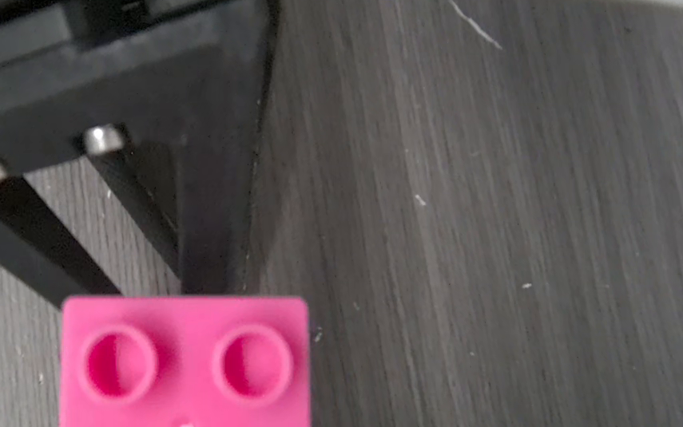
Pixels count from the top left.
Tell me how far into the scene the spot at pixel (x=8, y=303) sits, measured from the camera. about 13.9 cm
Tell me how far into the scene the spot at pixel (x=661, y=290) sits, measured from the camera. about 20.6 cm
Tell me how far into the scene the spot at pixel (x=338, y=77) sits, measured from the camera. about 18.5 cm
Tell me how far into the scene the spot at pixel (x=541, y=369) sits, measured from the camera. about 18.7 cm
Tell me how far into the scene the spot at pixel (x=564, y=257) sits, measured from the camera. about 19.7 cm
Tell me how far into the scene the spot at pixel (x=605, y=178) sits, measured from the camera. about 20.8 cm
